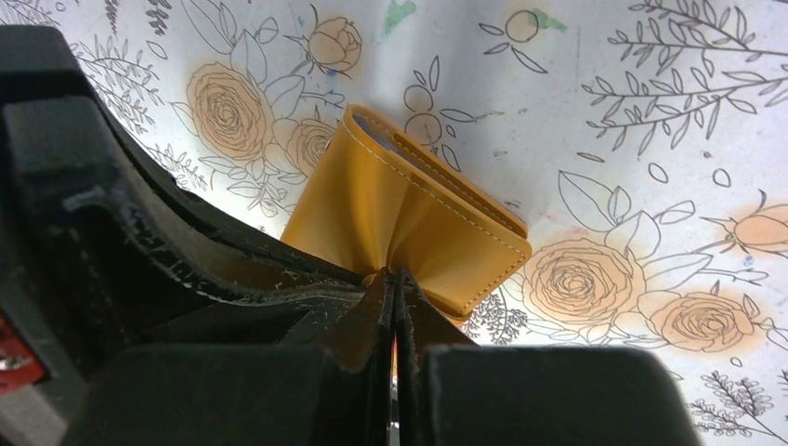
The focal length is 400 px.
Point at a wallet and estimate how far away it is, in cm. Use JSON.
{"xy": [389, 213], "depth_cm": 13.5}
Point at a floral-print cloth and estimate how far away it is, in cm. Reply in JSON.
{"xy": [600, 106], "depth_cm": 11.2}
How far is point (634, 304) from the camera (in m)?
0.140
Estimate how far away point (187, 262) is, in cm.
6.4
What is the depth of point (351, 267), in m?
0.154
